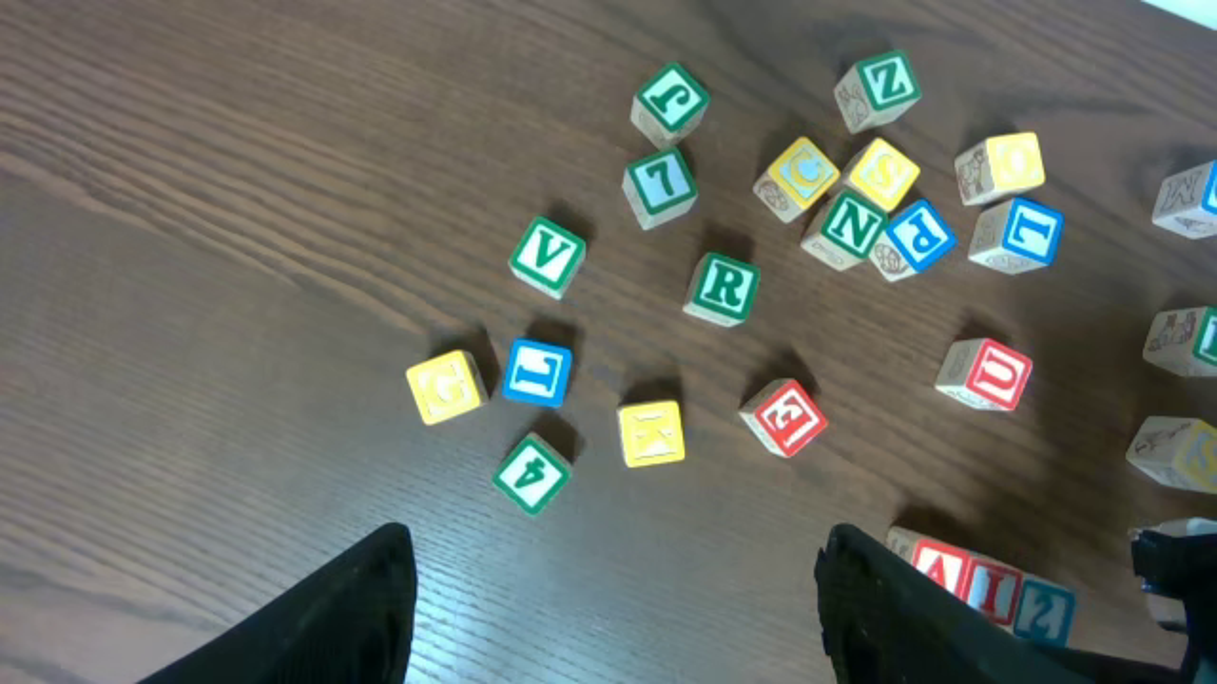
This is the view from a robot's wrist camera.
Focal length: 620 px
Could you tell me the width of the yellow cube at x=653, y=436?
1.2 in
